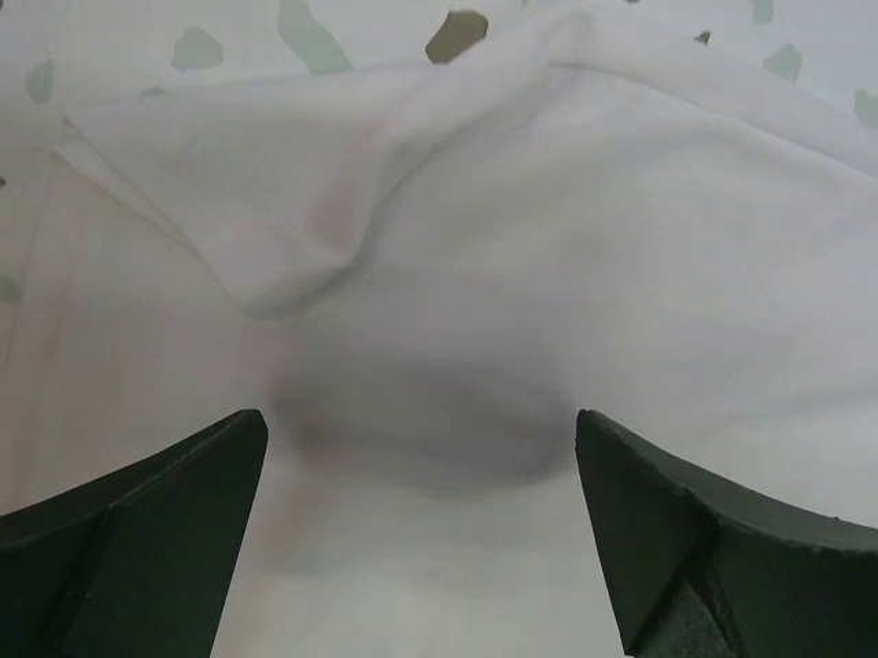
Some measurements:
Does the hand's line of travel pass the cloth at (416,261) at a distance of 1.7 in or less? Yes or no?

Yes

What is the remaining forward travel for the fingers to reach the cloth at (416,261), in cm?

4 cm

